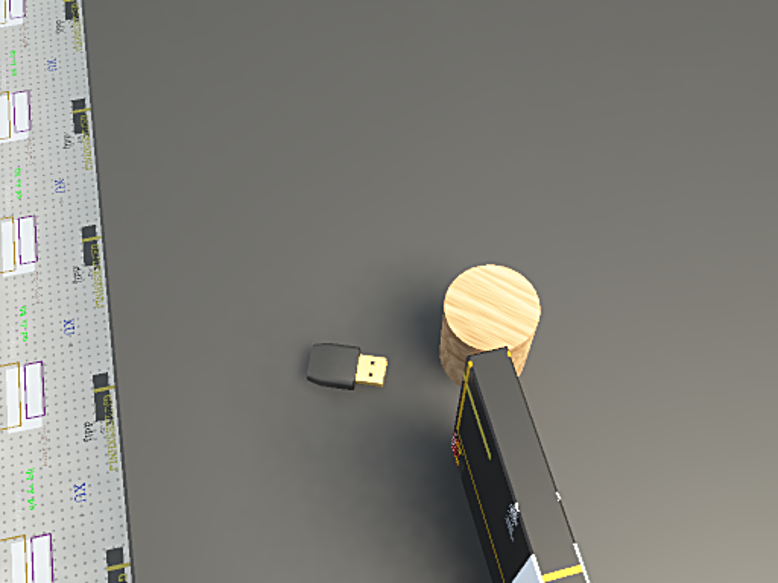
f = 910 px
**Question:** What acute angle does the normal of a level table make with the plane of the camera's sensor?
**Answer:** 64°

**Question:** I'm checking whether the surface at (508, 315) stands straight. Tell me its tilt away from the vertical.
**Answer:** 90°

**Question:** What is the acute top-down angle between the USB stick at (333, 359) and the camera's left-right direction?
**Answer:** 8°

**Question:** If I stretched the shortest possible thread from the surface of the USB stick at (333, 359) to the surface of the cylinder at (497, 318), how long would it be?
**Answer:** 24 mm

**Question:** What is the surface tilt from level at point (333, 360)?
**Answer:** 0°

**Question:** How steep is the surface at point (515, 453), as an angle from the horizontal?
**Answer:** 0°

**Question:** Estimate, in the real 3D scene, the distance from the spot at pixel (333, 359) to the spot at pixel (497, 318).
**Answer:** 77 mm

